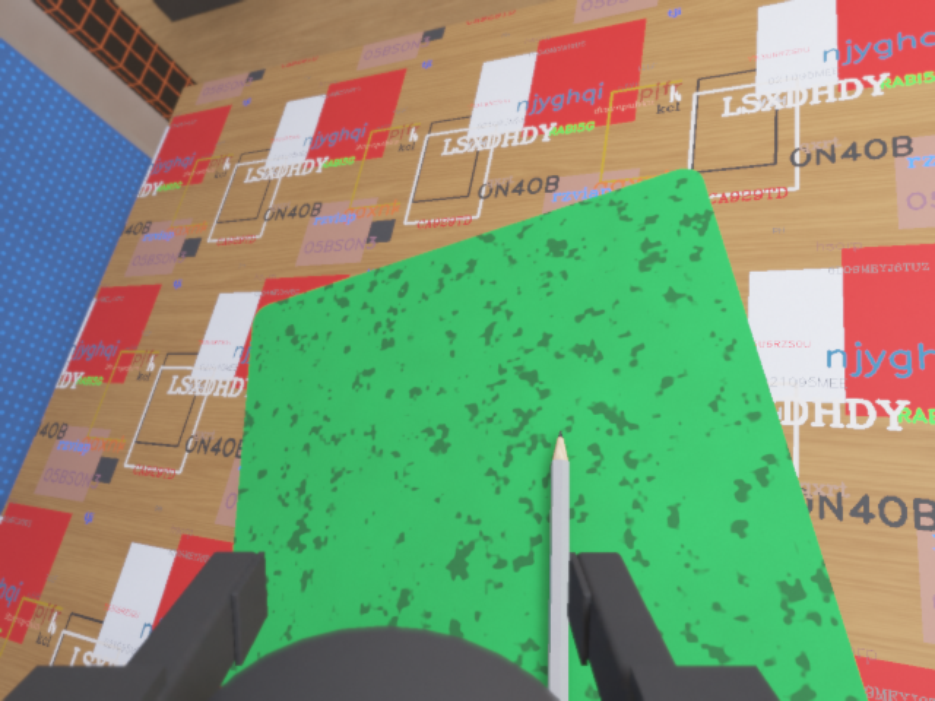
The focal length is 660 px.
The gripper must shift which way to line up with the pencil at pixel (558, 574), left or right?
Right.
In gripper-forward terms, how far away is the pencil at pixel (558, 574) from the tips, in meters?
Around 0.094 m.
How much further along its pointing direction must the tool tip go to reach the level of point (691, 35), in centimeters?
Around 22.7 cm.
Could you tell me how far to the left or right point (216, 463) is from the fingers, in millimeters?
125 mm to the left.
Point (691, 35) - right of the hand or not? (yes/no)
Yes.
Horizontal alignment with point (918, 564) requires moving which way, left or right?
Right.
